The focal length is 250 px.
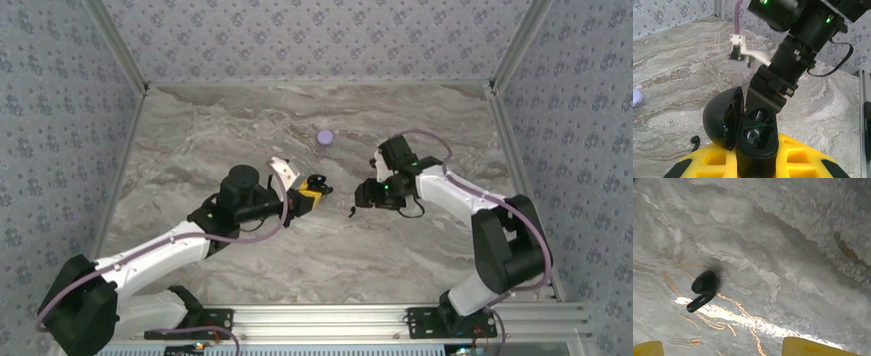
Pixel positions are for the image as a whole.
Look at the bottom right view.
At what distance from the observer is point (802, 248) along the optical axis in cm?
12.7

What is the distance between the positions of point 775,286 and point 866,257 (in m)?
0.046

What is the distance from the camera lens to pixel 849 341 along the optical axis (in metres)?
0.132

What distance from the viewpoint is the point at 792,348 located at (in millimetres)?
85

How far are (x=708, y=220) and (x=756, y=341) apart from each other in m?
0.076

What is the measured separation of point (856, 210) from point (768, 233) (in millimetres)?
41

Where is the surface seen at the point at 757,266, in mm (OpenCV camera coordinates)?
(3, 0, 137)

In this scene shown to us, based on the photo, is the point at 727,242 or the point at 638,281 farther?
the point at 638,281

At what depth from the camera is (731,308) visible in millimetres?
148

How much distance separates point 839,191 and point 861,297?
52mm

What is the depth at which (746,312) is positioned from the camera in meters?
0.145

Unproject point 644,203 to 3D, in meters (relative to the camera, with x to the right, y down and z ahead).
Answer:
(-0.068, -0.041, 0.148)

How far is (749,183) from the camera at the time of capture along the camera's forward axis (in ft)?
0.416

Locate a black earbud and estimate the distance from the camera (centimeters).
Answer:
[703,288], 13.4 centimeters

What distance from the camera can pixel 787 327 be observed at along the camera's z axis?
0.460ft

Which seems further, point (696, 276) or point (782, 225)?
point (696, 276)

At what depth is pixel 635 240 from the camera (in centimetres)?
15.7
